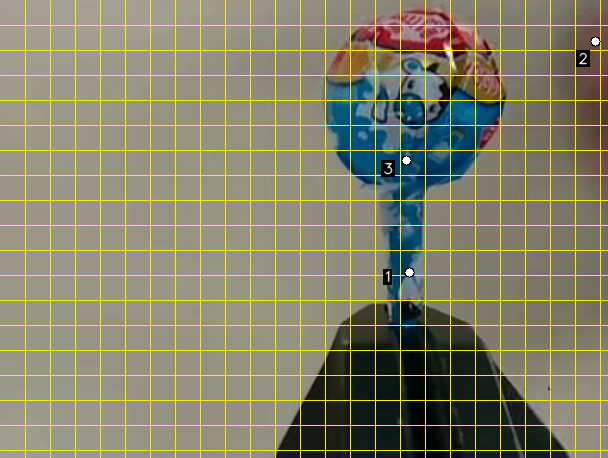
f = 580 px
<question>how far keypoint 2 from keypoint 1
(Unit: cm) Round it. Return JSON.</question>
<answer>{"value_cm": 17}</answer>
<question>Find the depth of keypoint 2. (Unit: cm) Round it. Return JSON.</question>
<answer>{"value_cm": 21}</answer>
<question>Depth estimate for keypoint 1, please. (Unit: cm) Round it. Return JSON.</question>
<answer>{"value_cm": 9}</answer>
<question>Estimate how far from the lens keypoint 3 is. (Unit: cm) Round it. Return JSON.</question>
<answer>{"value_cm": 9}</answer>
